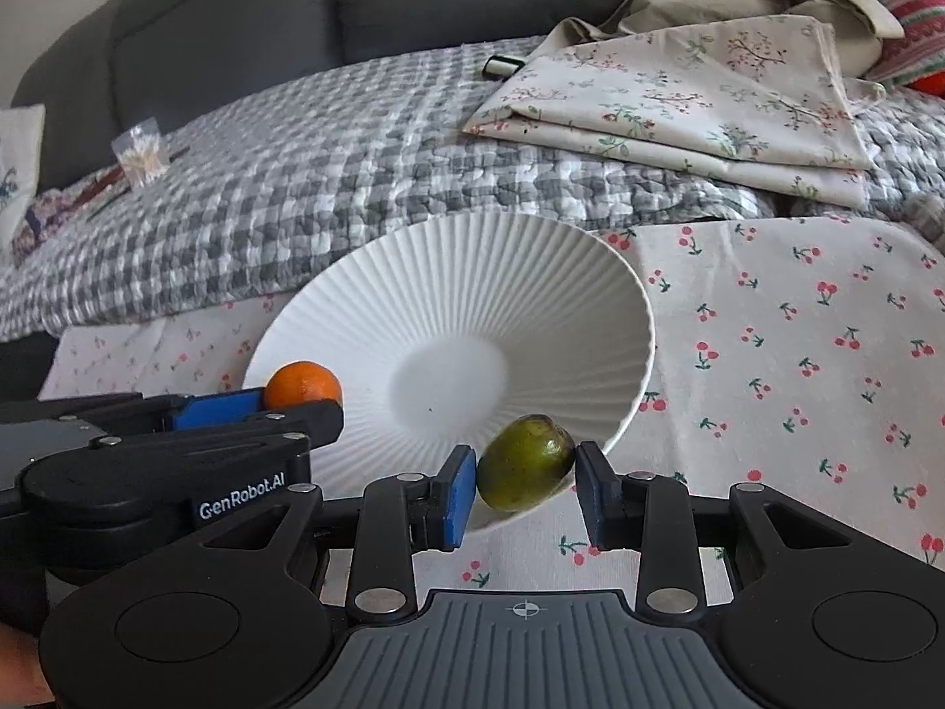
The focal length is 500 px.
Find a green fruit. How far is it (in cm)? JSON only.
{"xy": [524, 462], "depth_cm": 12.8}
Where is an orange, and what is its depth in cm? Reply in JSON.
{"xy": [294, 384], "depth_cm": 18.8}
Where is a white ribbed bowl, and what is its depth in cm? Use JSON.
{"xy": [454, 327], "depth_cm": 29.2}
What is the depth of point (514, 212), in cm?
30.5
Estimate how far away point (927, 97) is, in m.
0.357
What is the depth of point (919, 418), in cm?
18.7
